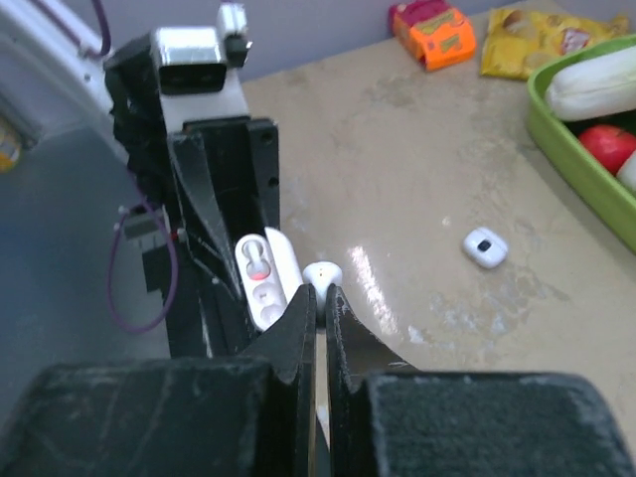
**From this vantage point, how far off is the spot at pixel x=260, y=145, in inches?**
10.8 inches

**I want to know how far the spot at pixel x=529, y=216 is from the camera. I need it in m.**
0.541 metres

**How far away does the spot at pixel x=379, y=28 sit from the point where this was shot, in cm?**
77.2 centimetres

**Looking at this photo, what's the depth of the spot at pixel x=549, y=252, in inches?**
20.1 inches

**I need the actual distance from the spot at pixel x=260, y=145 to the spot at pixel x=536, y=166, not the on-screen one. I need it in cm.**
47.5 centimetres

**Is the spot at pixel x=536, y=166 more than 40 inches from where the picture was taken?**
no

